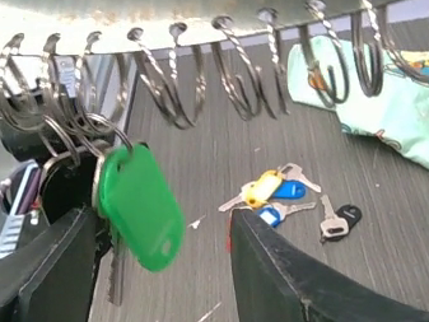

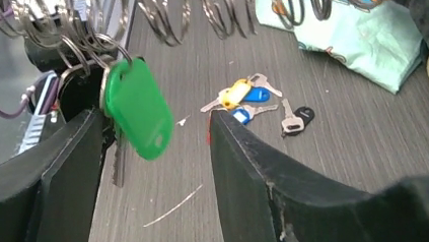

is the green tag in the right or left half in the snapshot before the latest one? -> left
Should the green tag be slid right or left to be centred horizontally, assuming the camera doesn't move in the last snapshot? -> right
